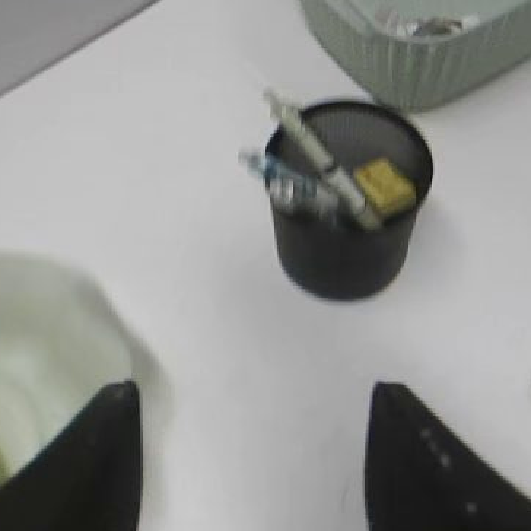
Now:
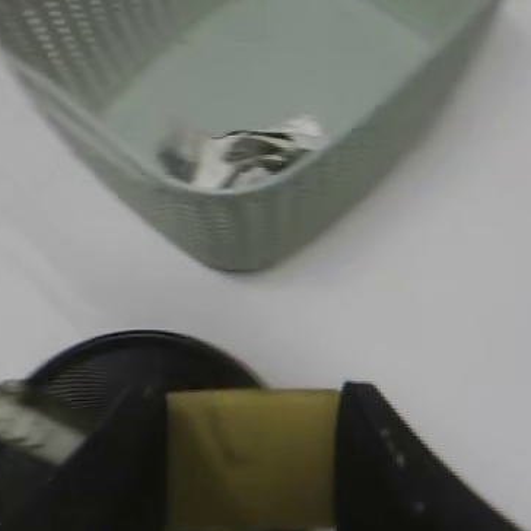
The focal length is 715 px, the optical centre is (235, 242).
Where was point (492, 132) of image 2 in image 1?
out of view
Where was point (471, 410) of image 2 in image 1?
out of view
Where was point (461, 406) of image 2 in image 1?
out of view
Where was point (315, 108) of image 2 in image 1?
[482, 14]
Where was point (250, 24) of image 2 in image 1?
out of view
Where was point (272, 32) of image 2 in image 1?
out of view
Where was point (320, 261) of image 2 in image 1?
[464, 118]
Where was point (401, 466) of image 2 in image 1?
on the gripper
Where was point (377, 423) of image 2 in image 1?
on the gripper
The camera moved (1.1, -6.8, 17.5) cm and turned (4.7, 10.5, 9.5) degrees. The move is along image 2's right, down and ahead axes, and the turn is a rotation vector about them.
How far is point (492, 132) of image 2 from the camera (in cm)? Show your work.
Same point in image 1: out of view, so can't triangulate
Depth by eye ≈ 35.5 cm
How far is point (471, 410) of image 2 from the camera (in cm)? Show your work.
Same point in image 1: out of view, so can't triangulate
Depth by eye ≈ 29.0 cm
